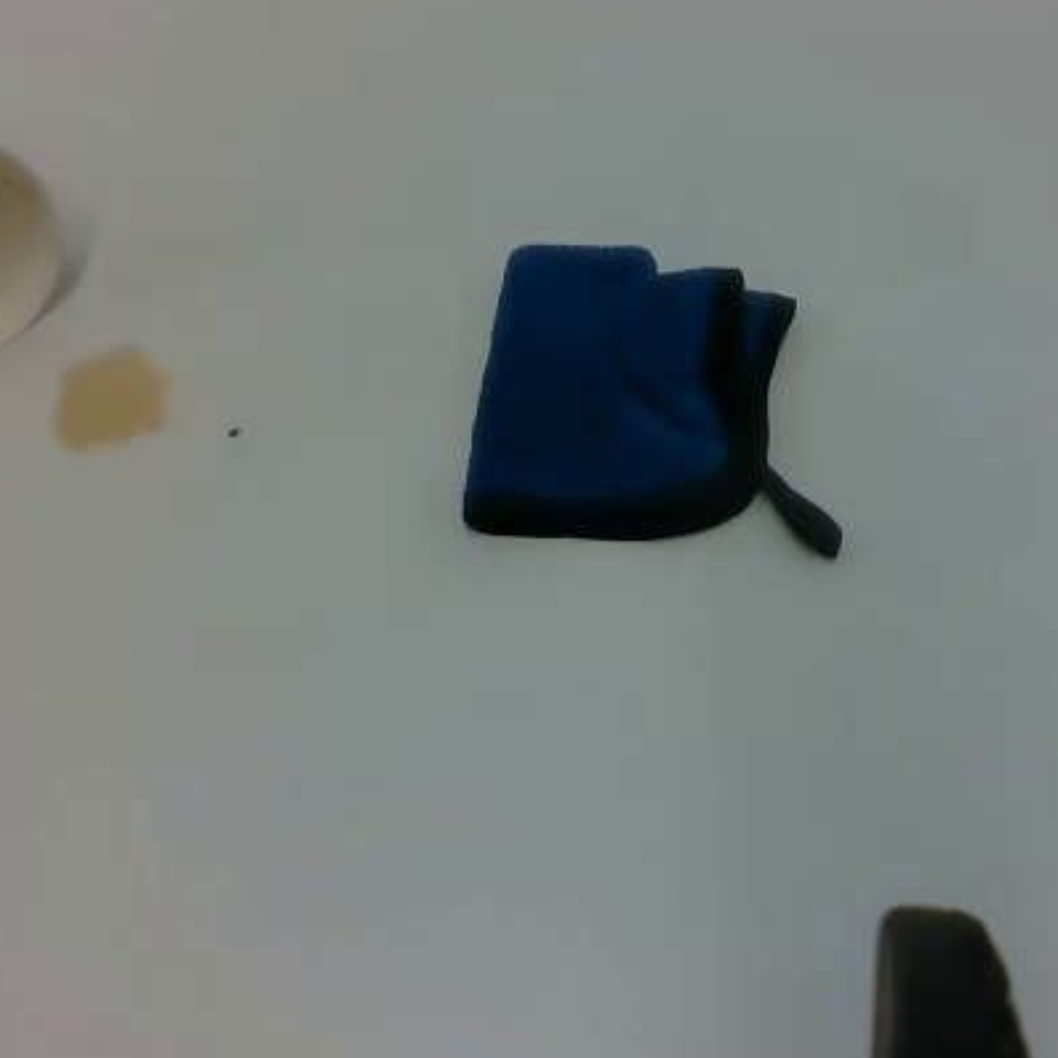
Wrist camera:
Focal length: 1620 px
[INFO] measured depth of the stain at x=113, y=403: 59.9cm
[INFO] the stain at x=113, y=403 physical width: 3.8cm
